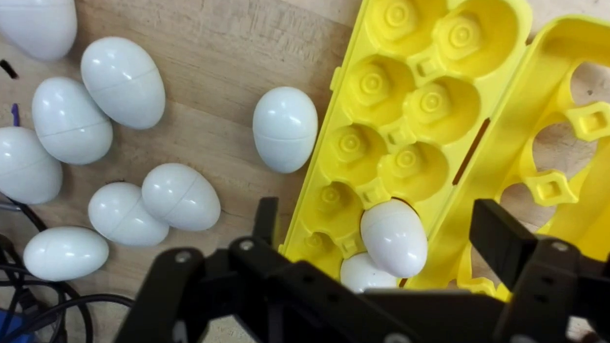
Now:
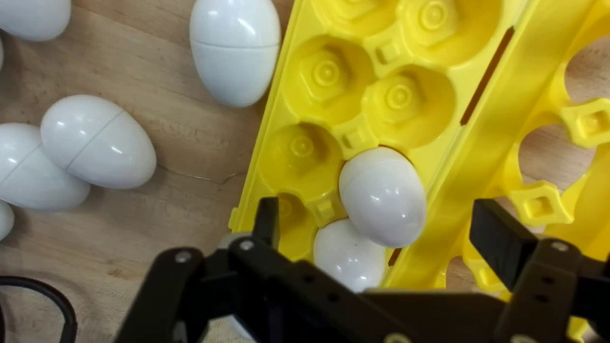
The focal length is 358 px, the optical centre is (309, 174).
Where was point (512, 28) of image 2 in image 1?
[488, 119]
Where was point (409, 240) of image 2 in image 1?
[413, 272]
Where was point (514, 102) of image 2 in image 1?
[495, 163]
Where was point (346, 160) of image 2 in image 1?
[365, 210]
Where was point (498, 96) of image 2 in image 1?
[483, 158]
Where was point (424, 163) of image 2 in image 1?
[425, 212]
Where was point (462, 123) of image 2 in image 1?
[454, 184]
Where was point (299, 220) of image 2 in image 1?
[327, 251]
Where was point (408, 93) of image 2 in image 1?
[413, 156]
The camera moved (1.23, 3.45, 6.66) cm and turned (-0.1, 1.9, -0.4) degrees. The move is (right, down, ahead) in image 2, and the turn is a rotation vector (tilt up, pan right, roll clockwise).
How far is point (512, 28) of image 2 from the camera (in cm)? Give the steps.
In image 1: (488, 119)
Lens distortion: small
With the camera's turn undone = (488, 119) rotated by (0.1, -1.9, 0.4) degrees = (474, 120)
Disparity in y = 120 - 28 = 92 px
Pixels from centre = 120 - 174 = -54 px
Depth = (focal length * move down - pixels from centre * move ahead) / disparity = (358 * 3.45 - (-54) * 6.66) / 92 = (1235.1 - (-359.64)) / 92 = 1594.74 / 92 = 17.3 cm
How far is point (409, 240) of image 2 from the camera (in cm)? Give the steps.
In image 1: (413, 272)
Lens distortion: small
With the camera's turn undone = (413, 272) rotated by (0.1, -1.9, 0.4) degrees = (400, 271)
Disparity in y = 271 - 240 = 31 px
Pixels from centre = 271 - 174 = 97 px
Depth = (focal length * move down - pixels from centre * move ahead) / disparity = (358 * 3.45 - 97 * 6.66) / 31 = (1235.1 - 646.02) / 31 = 589.08 / 31 = 19.0 cm
